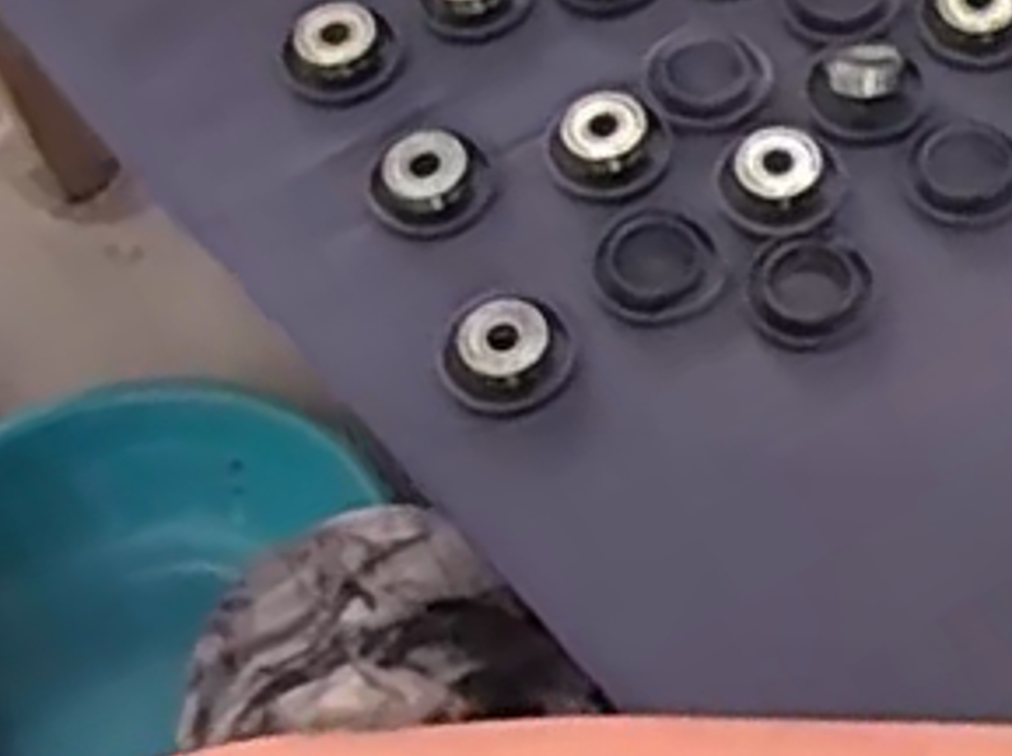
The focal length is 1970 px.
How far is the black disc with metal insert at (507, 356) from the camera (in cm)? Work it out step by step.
Opposite edges: (441, 354), (572, 354)
Physical size: about 3.3 cm
Apparent size = 572 - 441 = 131 px
Depth = focal length * physical size / apparent size = 1970 * 3.3 / 131 = 49.6 cm
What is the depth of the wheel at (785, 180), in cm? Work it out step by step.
Opposite edges: (716, 180), (838, 180)
Physical size: about 3.2 cm
Apparent size = 838 - 716 = 122 px
Depth = focal length * physical size / apparent size = 1970 * 3.2 / 122 = 51.7 cm
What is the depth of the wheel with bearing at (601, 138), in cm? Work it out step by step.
Opposite edges: (549, 145), (667, 145)
Physical size: about 3.1 cm
Apparent size = 667 - 549 = 118 px
Depth = focal length * physical size / apparent size = 1970 * 3.1 / 118 = 51.8 cm
